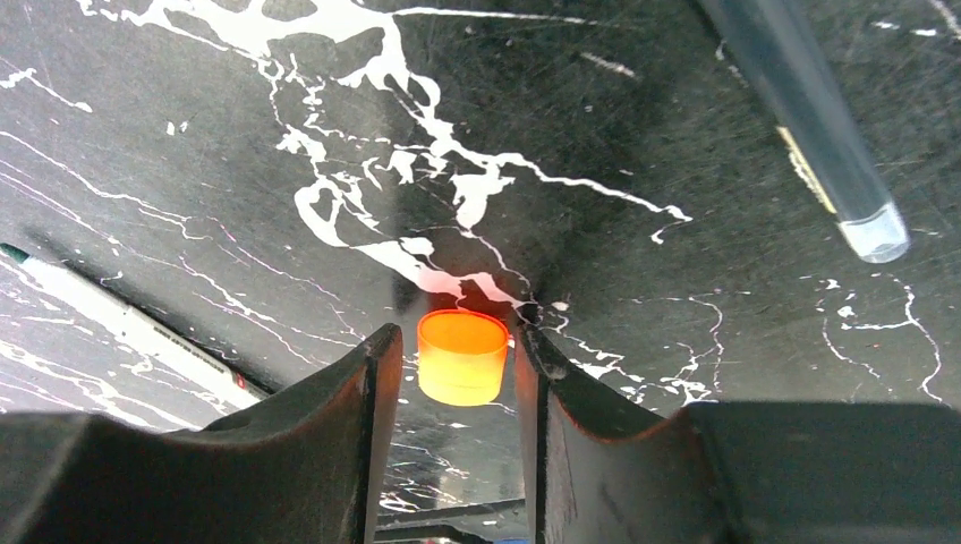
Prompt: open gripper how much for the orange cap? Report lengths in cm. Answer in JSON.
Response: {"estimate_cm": 2.5}

